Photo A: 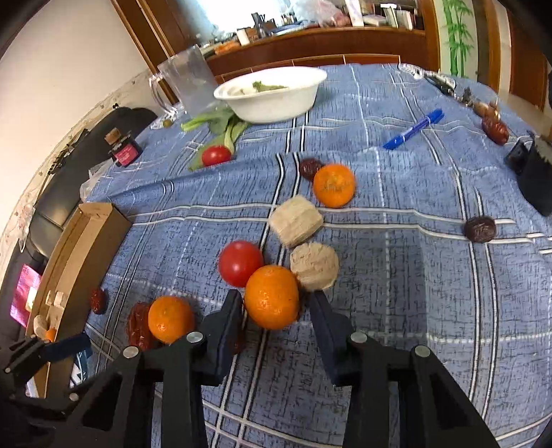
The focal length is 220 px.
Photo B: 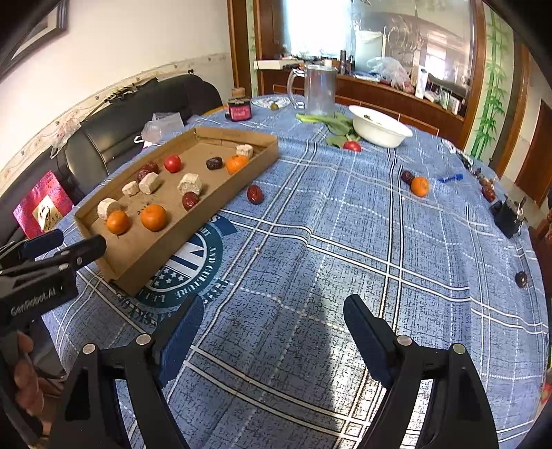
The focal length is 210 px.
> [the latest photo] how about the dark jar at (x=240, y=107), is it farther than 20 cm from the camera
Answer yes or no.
Yes
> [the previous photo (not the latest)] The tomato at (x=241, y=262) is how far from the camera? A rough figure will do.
That's 13 cm.
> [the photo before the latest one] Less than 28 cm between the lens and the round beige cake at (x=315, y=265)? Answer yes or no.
Yes
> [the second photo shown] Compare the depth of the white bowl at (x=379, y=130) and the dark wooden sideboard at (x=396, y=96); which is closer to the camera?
Going with the white bowl.
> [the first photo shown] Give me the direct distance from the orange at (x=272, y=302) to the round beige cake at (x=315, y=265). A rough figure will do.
3 cm
